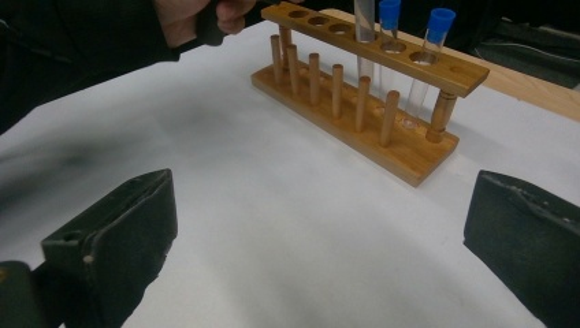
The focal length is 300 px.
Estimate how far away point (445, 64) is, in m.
0.232
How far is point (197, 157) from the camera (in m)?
0.303
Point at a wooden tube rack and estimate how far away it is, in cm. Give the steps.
Pixel: (409, 151)
Edge pixels: (342, 140), (377, 37)
Span in pixels = sqrt((377 - 342)^2 + (140 - 37)^2) = 109 px
Real span: about 9.9 cm
Depth = focal length * real span / span in pixels = 300 * 9.9 / 109 = 27.2 cm
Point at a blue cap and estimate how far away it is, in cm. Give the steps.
Pixel: (442, 17)
Edge pixels: (428, 22), (449, 28)
Span in pixels = sqrt((449 - 428)^2 + (28 - 22)^2) = 22 px
Real span: about 1.5 cm
Depth = focal length * real span / span in pixels = 300 * 1.5 / 22 = 20.5 cm
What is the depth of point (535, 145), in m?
0.281
